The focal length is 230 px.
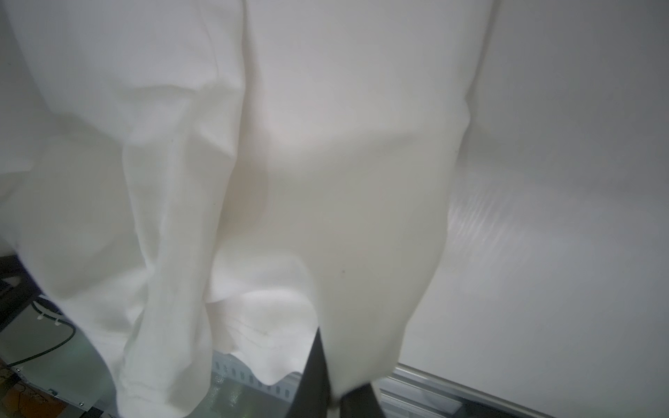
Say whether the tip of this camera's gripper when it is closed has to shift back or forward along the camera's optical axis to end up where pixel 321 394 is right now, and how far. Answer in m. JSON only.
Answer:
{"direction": "back", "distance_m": 0.033}

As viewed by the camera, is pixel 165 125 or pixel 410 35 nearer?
pixel 410 35

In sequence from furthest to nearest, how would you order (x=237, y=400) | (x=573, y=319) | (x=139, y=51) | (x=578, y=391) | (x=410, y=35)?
(x=237, y=400) → (x=578, y=391) → (x=573, y=319) → (x=139, y=51) → (x=410, y=35)

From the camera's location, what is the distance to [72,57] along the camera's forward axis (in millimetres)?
135

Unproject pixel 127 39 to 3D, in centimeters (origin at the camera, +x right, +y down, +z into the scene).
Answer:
(-10.6, -8.1, 12.2)

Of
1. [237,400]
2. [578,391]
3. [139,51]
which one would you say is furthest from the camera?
[237,400]

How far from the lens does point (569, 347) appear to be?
15.4cm

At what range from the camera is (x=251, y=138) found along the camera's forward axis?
12.3 cm

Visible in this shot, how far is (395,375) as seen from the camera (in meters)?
0.207

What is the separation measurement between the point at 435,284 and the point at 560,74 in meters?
0.119

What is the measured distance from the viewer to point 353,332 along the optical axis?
0.099m

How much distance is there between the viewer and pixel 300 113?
0.113 meters

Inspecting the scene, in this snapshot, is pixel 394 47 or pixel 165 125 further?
pixel 165 125

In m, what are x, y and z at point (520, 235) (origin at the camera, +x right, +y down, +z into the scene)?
(0.103, 0.015, 0.127)

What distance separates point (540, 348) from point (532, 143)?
5.48 inches

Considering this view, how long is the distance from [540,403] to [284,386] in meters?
0.240

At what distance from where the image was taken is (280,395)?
10.96 inches

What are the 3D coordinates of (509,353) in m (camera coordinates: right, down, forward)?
(0.129, 0.099, 0.169)

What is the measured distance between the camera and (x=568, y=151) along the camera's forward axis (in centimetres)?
10.5

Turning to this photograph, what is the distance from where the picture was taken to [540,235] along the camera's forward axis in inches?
4.93

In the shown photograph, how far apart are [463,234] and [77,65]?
0.243 m

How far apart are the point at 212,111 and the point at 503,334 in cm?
22.4

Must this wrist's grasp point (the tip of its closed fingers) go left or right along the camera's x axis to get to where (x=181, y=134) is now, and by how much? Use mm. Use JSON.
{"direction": "left", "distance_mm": 78}

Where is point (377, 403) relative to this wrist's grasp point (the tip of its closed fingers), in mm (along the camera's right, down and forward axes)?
(11, -4, -36)

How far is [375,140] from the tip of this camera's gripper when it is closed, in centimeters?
8.4

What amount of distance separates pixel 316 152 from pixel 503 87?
0.282ft
